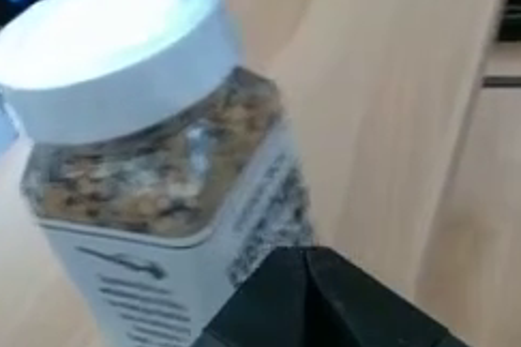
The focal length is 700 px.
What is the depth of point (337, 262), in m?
0.098
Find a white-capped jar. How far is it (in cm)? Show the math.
Location: (164, 185)
Endpoints: (38, 221), (275, 88)
Size in pixels = √((275 − 38)² + (221 − 88)²) = 272 px
Real size ≈ 5.2 cm
Distance = focal length × real size / size in pixels = 700 × 5.2 / 272 = 13.4 cm
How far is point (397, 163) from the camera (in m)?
0.237
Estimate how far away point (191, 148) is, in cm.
12.2
